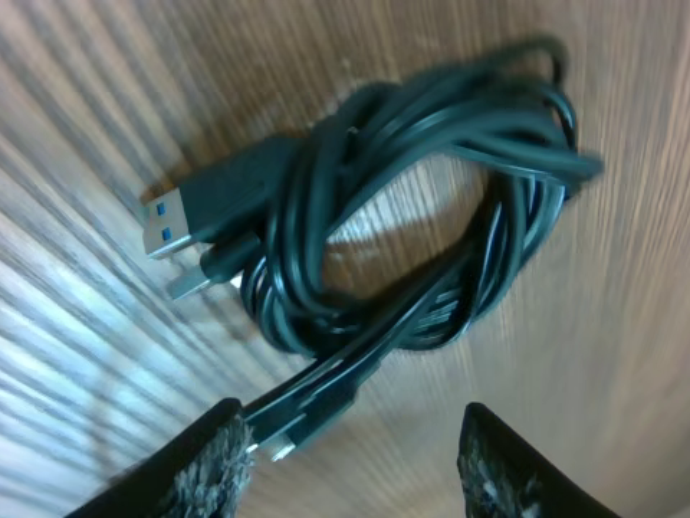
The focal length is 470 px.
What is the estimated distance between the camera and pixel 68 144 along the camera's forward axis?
0.306ft

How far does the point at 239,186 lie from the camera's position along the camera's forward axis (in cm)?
10.0

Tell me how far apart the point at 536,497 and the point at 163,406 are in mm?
125

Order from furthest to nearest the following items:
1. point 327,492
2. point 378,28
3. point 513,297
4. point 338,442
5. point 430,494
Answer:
point 430,494, point 327,492, point 338,442, point 513,297, point 378,28

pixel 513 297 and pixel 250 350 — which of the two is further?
pixel 513 297

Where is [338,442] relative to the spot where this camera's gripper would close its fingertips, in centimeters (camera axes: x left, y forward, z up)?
(0.4, 10.8, -4.6)

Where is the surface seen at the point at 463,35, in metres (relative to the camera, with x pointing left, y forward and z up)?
(-0.027, 0.105, 0.051)

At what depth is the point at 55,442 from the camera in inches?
5.72

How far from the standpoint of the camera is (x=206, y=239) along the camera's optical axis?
0.102m

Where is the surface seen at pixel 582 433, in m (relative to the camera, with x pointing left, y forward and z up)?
(-0.160, 0.307, -0.118)

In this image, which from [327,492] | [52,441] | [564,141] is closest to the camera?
[564,141]

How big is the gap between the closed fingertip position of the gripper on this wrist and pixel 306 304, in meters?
0.031

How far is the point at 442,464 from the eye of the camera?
0.258m

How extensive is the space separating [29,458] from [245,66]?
0.451 feet

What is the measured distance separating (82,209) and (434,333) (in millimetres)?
105

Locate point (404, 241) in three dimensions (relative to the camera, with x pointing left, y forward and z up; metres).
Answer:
(-0.018, 0.140, 0.005)

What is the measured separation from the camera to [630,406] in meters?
0.306

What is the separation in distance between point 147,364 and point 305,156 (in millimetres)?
81

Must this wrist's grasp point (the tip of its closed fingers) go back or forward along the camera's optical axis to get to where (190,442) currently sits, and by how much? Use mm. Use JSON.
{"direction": "back", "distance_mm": 22}

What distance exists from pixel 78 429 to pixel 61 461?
17mm

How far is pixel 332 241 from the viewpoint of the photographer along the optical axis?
131 mm

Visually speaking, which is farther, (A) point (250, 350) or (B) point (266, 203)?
(A) point (250, 350)

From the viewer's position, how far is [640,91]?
0.133m

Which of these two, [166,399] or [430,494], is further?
[430,494]

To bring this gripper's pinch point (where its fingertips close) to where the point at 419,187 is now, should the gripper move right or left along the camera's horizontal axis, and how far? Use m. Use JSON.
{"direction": "right", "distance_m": 0.019}

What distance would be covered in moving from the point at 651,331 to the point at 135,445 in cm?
25.0

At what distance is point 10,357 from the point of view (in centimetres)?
12.0
